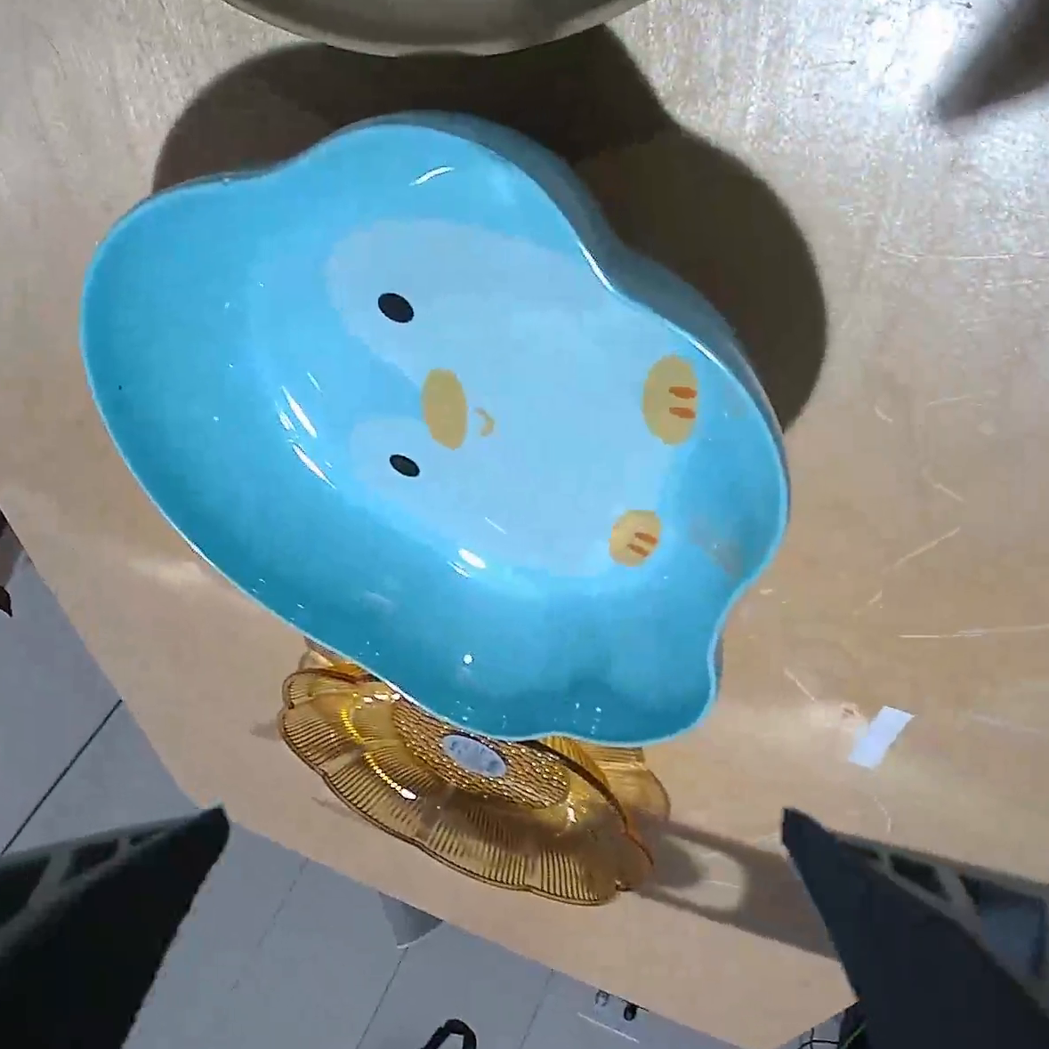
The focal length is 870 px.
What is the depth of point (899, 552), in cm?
25.9
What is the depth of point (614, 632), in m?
0.324
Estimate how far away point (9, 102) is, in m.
0.262
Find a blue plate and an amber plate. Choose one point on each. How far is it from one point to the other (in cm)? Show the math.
Blue plate: at (389, 371), depth: about 28.5 cm
Amber plate: at (531, 819), depth: about 50.4 cm
Gap in the image plane: about 21.2 cm
Depth gap = 50.4 - 28.5 = 21.9 cm
Straight-line distance = sqrt(gap in the image plane^2 + depth gap^2) = sqrt(21.2^2 + 21.9^2) = 30.5 cm
